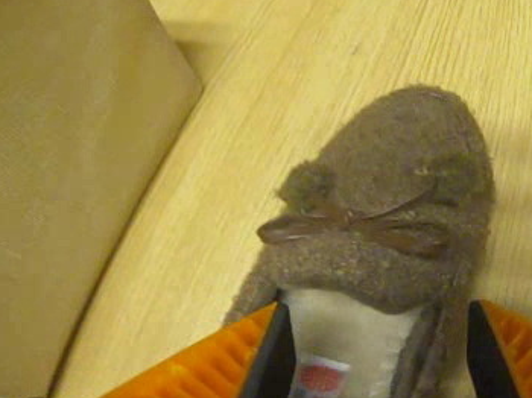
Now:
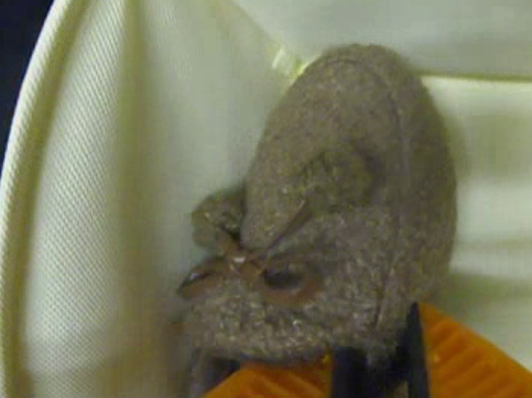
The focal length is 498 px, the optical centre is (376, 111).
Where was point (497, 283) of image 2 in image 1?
hidden
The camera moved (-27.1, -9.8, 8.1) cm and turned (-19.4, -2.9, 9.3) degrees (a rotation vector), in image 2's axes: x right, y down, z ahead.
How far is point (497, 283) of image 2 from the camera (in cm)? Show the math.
Same point in image 1: hidden, so can't triangulate
Estimated depth ~ 20.2 cm
